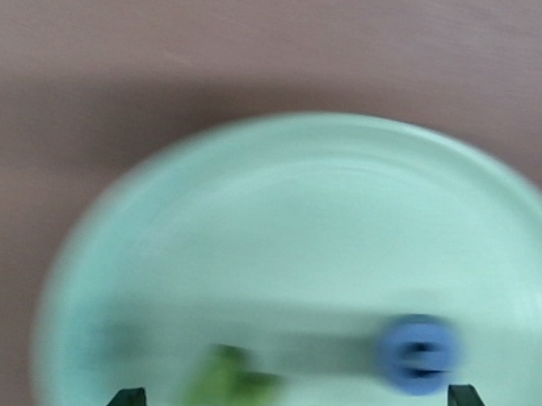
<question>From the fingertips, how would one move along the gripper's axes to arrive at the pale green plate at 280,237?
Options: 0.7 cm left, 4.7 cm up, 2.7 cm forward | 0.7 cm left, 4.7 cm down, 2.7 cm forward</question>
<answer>0.7 cm left, 4.7 cm up, 2.7 cm forward</answer>
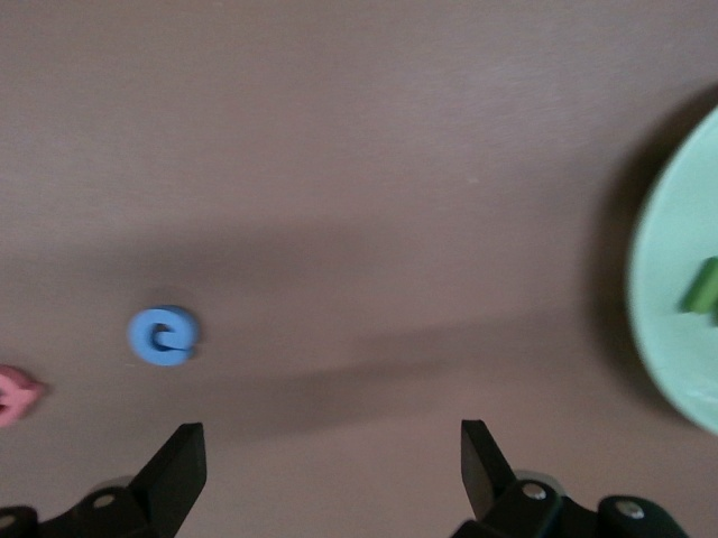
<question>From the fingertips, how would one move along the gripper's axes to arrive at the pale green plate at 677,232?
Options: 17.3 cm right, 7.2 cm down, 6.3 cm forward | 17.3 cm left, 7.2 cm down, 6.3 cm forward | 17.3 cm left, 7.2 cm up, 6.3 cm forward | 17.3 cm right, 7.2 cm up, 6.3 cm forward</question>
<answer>17.3 cm right, 7.2 cm up, 6.3 cm forward</answer>
